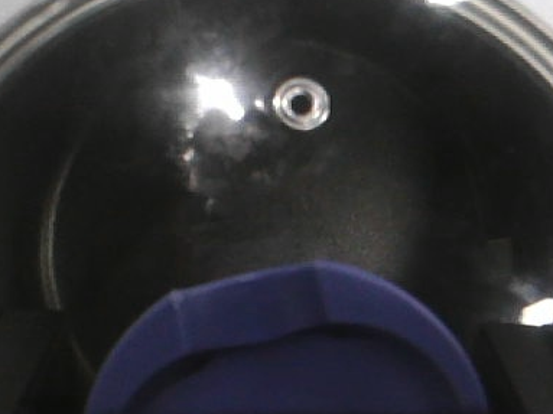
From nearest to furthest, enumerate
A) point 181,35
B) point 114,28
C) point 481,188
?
point 114,28
point 181,35
point 481,188

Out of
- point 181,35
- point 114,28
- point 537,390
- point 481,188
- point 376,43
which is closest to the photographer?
point 537,390

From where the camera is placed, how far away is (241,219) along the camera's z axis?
0.756 ft

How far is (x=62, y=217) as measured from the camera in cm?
22.7

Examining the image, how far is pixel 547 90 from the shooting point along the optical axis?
147 millimetres

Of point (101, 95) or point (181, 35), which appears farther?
point (101, 95)

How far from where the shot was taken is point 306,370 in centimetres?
10.3

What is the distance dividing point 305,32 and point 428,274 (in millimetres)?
89

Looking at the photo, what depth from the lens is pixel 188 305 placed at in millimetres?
100

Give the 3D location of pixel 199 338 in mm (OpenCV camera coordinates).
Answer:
(-11, 19, 101)

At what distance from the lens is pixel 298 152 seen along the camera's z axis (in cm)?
22.8

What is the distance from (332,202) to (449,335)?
13.1 cm

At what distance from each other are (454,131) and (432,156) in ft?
0.03

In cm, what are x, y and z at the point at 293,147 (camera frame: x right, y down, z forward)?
(0.6, -1.9, 22.8)

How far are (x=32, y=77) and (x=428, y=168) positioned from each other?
0.431ft

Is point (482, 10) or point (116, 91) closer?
point (482, 10)

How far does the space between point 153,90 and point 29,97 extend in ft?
0.23

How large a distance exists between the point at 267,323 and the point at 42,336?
0.102 ft

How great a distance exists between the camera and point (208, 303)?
0.330 ft

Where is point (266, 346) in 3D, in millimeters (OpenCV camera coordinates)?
(-1, 20, 102)

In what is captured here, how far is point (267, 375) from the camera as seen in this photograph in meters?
0.10

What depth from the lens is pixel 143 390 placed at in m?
0.10

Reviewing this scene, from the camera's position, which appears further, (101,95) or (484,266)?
(484,266)
